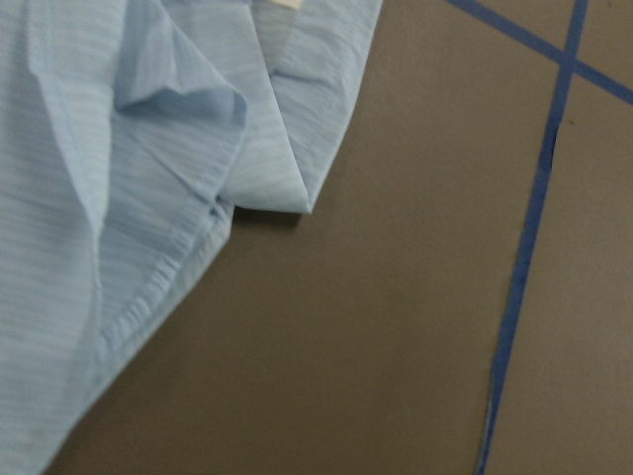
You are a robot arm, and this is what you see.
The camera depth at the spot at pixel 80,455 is 0.178 m.
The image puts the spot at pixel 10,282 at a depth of 0.177 m.
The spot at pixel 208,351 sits 0.197 m from the camera.
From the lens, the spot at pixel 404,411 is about 0.218 m away.
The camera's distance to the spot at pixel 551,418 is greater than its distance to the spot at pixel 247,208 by 0.034 m.
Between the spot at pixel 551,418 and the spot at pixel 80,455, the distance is 0.226 m.
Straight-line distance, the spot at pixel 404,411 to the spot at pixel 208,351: 0.097 m.
